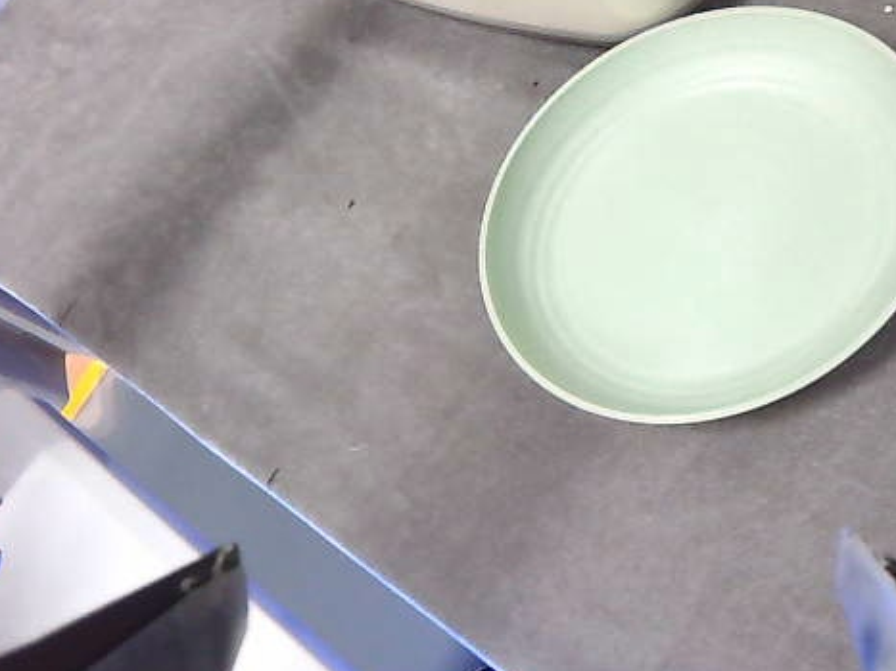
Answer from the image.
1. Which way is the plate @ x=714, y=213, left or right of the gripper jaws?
Right
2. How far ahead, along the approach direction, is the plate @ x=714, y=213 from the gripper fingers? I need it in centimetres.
27.1 cm
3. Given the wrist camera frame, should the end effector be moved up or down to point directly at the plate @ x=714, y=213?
Up
